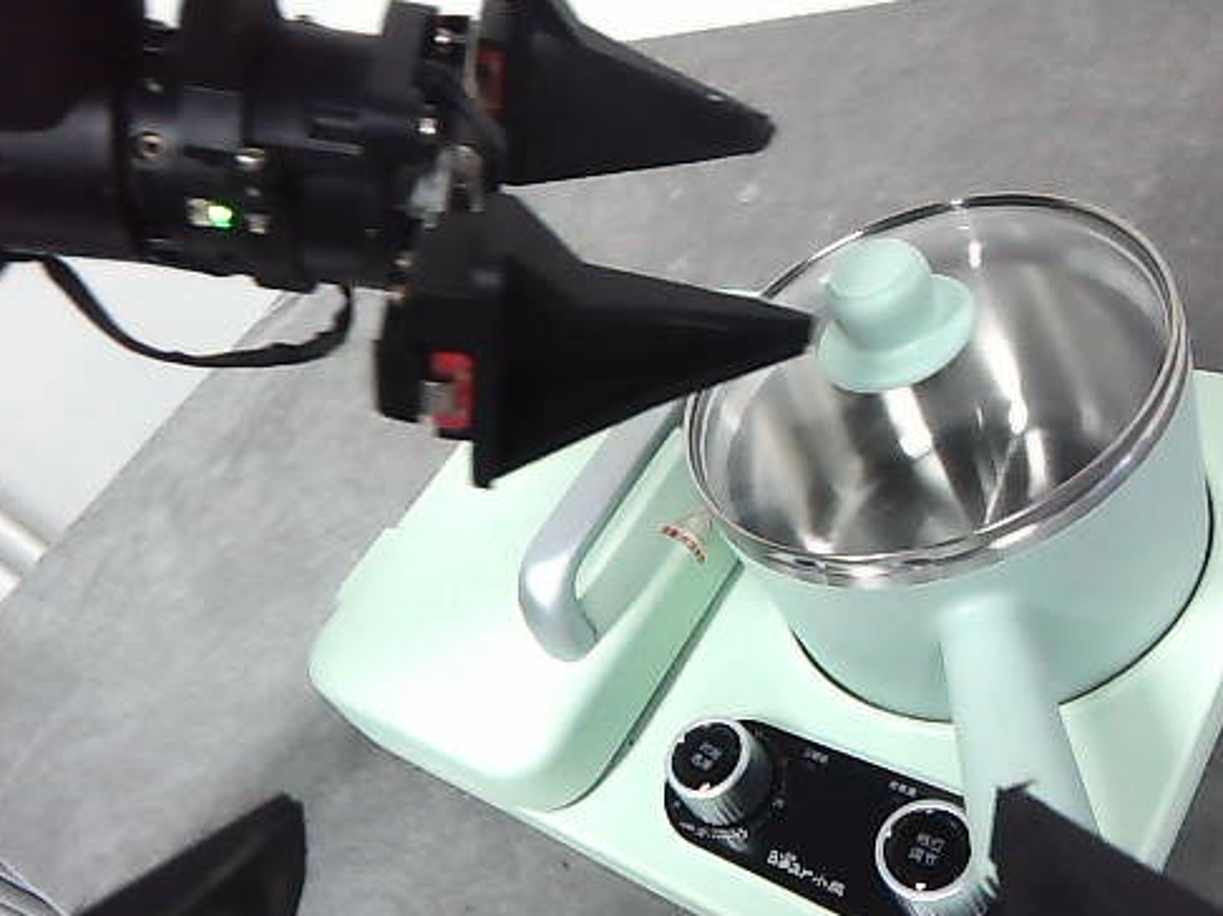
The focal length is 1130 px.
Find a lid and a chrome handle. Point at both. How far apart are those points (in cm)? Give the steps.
Lid: pixel (1055, 315), depth ≈ 36.6 cm
Chrome handle: pixel (557, 554), depth ≈ 41.8 cm
Gap in the image plane ≈ 18.2 cm
Depth gap = 41.8 - 36.6 = 5.2 cm
Straight-line distance = sqrt(gap in the image plane^2 + depth gap^2) = sqrt(18.2^2 + 5.2^2) = 18.9 cm
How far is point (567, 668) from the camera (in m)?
0.429
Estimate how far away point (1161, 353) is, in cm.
32.9
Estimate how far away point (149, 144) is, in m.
0.264
